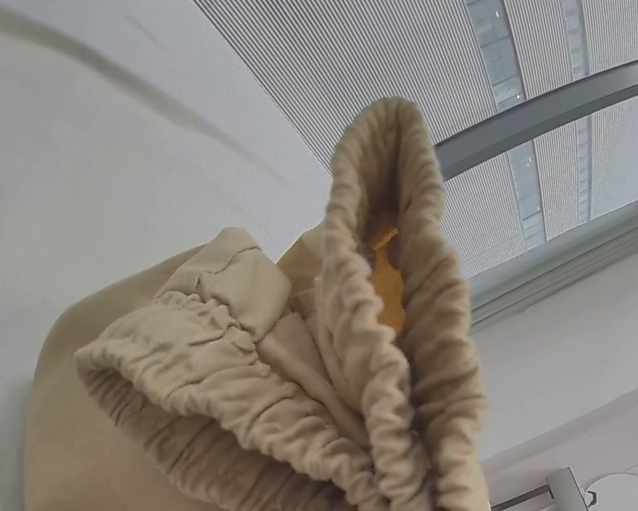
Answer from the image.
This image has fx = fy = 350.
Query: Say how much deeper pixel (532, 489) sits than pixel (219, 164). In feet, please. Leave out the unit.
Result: 3.8
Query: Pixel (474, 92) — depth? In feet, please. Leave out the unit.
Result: 4.1
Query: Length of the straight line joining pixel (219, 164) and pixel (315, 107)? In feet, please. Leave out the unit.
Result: 2.8
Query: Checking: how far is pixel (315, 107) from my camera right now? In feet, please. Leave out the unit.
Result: 4.1
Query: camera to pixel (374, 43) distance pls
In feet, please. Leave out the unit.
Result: 3.7
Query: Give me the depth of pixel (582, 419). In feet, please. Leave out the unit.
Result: 4.6
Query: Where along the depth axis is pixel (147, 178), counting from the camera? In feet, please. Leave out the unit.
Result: 1.2
